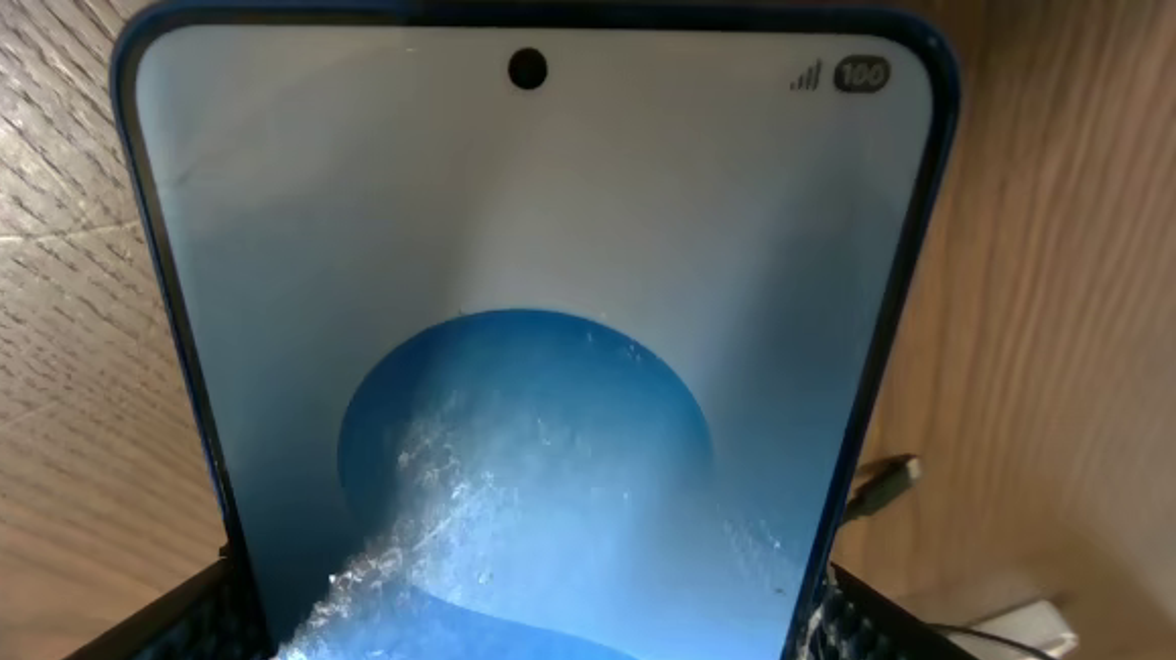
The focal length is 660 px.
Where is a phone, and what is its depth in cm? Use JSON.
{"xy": [533, 224], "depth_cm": 6.5}
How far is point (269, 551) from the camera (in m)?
0.08
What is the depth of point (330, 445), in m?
0.08
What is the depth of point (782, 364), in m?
0.07
